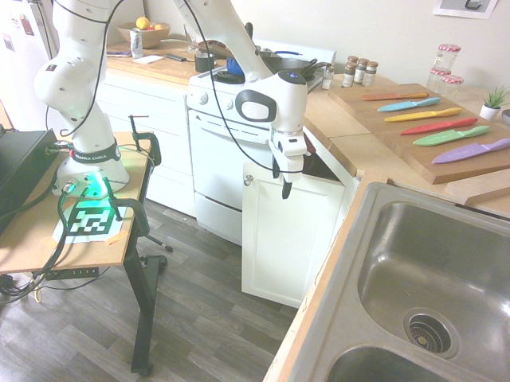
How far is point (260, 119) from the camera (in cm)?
77.7
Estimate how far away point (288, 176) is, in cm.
81.8
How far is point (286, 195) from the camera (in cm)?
93.3
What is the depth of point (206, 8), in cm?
64.7
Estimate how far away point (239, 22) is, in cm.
73.4
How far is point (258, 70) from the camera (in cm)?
83.3
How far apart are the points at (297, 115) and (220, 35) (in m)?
0.256
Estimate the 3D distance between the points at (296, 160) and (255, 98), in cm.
18.4
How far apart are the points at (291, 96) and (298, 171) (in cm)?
19.0
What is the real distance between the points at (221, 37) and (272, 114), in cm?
21.2
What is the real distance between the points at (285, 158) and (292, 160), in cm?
1.9
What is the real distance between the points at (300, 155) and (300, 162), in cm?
1.8
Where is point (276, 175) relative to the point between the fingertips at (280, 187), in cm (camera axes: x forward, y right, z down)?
2.0, -0.8, -3.8
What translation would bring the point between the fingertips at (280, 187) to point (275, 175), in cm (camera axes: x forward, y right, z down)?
1.8, -1.4, -3.8
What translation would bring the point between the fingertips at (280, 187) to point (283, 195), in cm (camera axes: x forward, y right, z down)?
-4.2, 0.6, 2.4
